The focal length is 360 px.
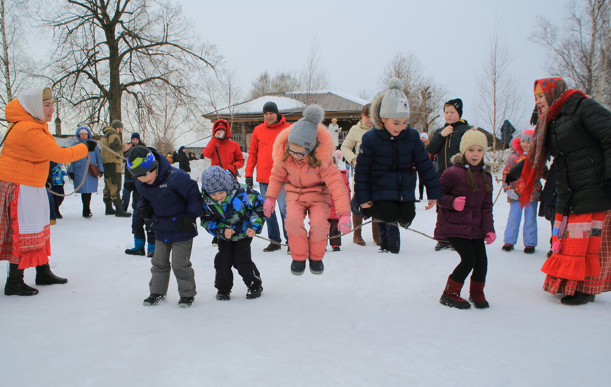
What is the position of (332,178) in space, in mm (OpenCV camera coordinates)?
(261, -139, 3445)

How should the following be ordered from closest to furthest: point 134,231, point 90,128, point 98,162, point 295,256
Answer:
point 295,256, point 134,231, point 98,162, point 90,128

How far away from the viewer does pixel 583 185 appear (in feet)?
11.3

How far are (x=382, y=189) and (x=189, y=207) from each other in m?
1.86

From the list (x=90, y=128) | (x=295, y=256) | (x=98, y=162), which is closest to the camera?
(x=295, y=256)

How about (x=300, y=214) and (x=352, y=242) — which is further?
(x=352, y=242)

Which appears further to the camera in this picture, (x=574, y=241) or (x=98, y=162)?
(x=98, y=162)

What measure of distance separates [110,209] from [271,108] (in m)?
6.11

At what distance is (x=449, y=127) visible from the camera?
5238 mm

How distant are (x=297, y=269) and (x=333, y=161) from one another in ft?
3.69

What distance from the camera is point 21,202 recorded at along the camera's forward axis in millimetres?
3754

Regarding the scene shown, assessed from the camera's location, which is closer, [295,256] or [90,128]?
[295,256]

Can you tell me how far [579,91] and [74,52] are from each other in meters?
23.0

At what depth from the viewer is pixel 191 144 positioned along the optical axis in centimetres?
3909

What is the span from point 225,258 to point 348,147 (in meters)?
3.20

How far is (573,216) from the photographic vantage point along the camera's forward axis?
3.57 metres

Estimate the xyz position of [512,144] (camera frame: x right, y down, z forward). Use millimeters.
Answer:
(3358, -789, 5828)

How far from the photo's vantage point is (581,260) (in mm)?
3527

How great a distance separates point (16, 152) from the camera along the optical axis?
3721 mm

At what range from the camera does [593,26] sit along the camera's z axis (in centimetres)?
1578

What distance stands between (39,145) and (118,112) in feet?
60.9

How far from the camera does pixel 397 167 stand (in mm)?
3568

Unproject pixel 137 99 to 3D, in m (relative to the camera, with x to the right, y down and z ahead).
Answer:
(-9.80, -5.49, 20.98)
